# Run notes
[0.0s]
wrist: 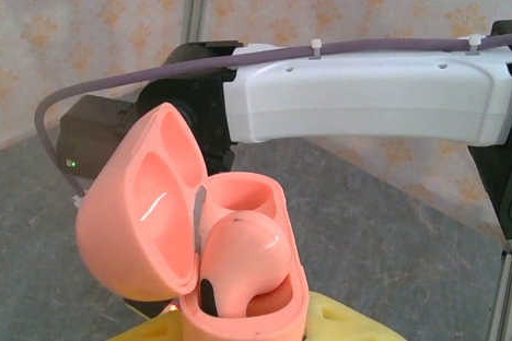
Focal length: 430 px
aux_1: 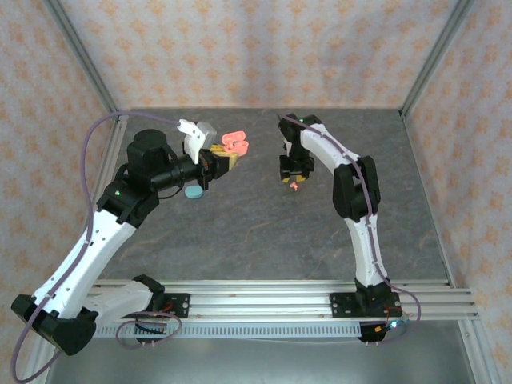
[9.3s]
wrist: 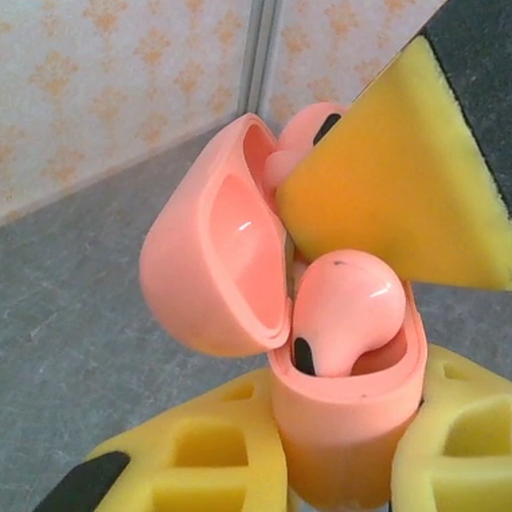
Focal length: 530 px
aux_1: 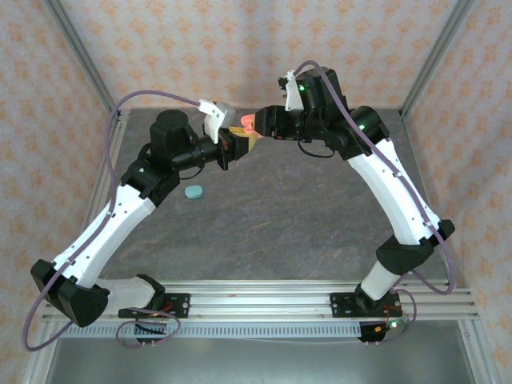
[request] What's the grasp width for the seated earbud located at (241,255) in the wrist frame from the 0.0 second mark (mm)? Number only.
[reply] 14
